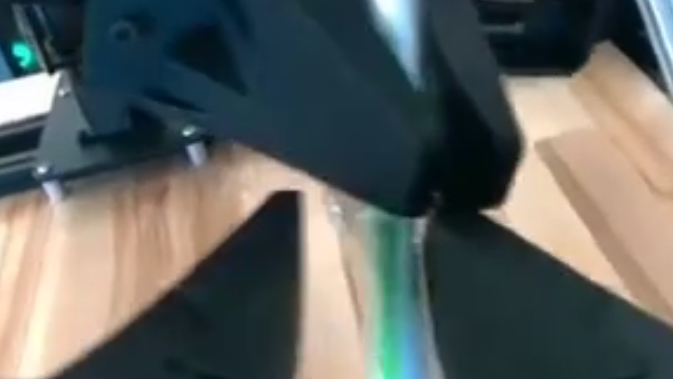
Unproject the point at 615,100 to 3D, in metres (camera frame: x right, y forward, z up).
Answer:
(0.182, 0.507, 0.060)

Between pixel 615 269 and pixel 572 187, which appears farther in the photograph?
pixel 572 187

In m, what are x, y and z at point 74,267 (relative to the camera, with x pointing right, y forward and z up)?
(-0.167, 0.483, -0.049)

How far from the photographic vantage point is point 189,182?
1.733ft

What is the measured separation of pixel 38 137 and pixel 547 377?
572 mm

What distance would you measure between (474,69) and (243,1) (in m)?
0.038

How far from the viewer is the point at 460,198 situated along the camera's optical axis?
10.4 centimetres

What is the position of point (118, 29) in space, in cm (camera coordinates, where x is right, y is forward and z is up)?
(-4.0, 13.5, 2.9)

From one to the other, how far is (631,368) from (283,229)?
0.043m

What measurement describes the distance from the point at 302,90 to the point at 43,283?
1.357 ft

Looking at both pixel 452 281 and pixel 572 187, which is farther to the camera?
pixel 572 187

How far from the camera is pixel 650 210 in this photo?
42.8 centimetres

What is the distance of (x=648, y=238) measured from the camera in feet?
1.352

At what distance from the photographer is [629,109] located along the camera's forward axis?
0.498 m

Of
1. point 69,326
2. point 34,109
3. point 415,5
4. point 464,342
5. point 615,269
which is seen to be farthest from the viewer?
point 34,109

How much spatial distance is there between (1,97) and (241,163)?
259 millimetres

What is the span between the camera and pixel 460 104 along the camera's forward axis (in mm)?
105

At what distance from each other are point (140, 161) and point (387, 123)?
0.462 meters

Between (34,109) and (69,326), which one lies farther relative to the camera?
(34,109)

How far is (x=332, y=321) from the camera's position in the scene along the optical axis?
412 millimetres

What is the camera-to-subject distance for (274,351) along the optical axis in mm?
77

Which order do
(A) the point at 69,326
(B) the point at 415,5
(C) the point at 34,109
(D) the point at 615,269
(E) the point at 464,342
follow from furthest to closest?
(C) the point at 34,109, (A) the point at 69,326, (D) the point at 615,269, (B) the point at 415,5, (E) the point at 464,342

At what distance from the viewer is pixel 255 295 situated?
0.075m
